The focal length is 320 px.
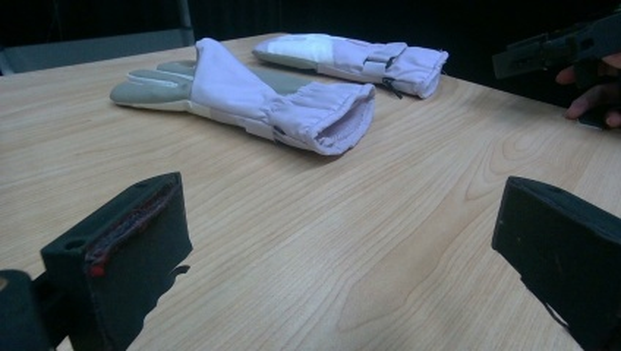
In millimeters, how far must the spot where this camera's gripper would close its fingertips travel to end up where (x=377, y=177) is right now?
123

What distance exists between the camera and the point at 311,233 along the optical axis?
0.182 meters

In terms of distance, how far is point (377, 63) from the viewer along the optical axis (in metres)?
0.363

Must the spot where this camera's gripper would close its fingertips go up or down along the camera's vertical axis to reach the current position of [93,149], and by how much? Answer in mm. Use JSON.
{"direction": "up", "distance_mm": 28}

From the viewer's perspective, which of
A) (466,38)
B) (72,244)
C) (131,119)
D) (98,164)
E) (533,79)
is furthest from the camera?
(466,38)

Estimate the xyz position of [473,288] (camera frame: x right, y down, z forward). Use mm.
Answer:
(80, 56, 155)

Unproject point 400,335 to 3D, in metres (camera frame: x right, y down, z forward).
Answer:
(0.038, 0.068, 0.134)

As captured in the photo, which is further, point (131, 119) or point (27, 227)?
point (131, 119)

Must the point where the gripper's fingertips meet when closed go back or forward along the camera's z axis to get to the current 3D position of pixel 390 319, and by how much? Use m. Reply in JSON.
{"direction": "forward", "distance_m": 0.027}

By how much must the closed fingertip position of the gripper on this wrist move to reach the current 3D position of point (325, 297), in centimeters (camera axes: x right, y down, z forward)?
(-0.3, 4.9, 3.5)

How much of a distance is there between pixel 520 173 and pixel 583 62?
155 mm

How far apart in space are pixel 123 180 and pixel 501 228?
220 millimetres

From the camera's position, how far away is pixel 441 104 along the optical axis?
0.345m

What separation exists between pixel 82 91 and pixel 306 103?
0.260 meters

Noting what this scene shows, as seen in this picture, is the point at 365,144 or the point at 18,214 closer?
the point at 18,214

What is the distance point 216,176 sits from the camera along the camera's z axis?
0.730 feet

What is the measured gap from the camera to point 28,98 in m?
0.319

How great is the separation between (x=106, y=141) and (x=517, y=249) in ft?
0.933

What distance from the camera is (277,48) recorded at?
40.8 centimetres

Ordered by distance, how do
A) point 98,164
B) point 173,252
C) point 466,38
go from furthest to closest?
point 466,38, point 98,164, point 173,252

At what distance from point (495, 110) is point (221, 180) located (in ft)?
0.960

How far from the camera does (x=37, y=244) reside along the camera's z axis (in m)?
0.166

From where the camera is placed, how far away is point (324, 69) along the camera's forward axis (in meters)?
0.392

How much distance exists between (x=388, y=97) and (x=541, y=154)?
0.156 m

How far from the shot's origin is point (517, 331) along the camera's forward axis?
13.8 centimetres

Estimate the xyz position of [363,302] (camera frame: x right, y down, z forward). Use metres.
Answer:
(0.025, 0.059, 0.147)

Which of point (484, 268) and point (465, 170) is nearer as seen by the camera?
point (484, 268)
